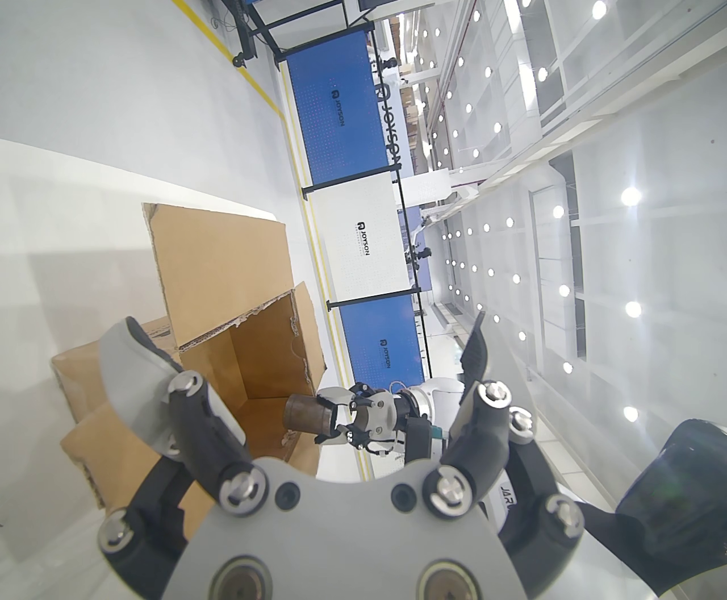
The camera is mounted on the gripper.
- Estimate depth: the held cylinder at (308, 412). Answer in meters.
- 0.380 meters
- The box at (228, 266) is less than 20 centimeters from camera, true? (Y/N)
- N
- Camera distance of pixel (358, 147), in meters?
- 2.989 meters
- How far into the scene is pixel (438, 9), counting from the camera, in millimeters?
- 5269 millimeters
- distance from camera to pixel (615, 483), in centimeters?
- 391.8 centimeters
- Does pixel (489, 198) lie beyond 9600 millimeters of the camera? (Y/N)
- N
